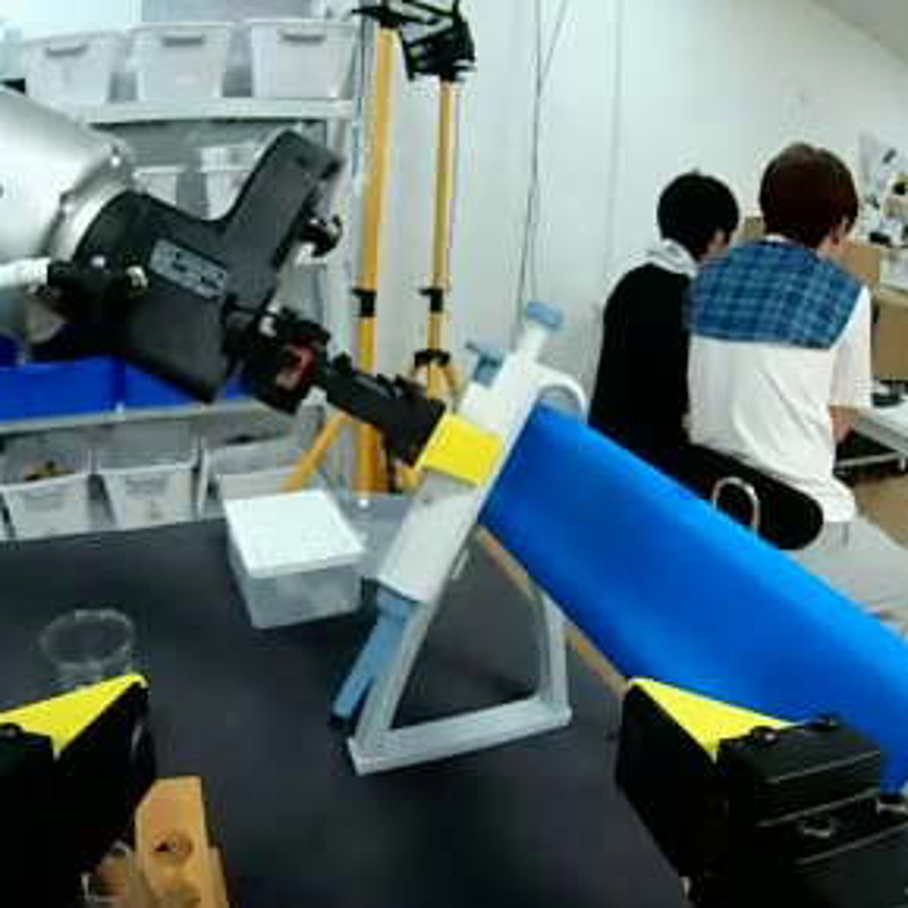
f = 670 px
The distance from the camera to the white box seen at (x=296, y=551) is 56.5 cm.
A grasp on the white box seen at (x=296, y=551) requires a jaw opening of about 10.8 cm.
